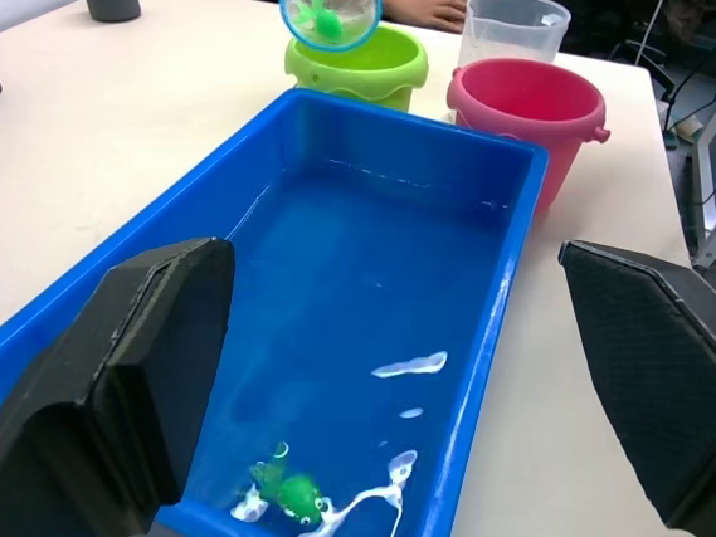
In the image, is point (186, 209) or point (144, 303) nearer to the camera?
point (144, 303)

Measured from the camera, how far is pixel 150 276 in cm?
6.8

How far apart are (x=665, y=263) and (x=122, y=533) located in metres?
0.09

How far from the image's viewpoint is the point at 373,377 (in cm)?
23.2

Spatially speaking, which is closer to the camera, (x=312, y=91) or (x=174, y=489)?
(x=174, y=489)

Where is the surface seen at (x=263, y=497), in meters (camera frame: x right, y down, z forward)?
(-0.035, 0.086, 0.182)

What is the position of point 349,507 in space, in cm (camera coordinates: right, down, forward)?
(-0.4, 9.0, 18.3)

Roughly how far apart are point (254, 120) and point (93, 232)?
0.13 m

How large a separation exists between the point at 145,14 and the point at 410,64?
1.593 feet

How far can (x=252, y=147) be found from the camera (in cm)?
30.0

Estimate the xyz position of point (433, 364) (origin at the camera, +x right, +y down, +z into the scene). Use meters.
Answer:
(0.036, 0.047, 0.239)

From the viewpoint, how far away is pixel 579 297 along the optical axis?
3.54 inches

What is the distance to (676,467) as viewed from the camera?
64 millimetres

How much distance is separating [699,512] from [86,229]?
358 mm

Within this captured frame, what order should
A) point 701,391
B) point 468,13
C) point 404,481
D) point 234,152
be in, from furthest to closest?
point 468,13
point 234,152
point 404,481
point 701,391

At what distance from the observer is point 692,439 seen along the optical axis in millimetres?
61

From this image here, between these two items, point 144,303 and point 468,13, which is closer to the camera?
point 144,303

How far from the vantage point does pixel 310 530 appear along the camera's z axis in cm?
17.4

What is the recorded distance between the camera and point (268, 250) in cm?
30.7

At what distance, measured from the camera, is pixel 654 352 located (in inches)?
2.66

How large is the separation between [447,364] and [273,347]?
0.09 m

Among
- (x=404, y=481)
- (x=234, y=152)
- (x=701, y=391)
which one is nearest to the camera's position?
(x=701, y=391)

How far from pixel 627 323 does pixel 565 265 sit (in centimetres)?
2.3
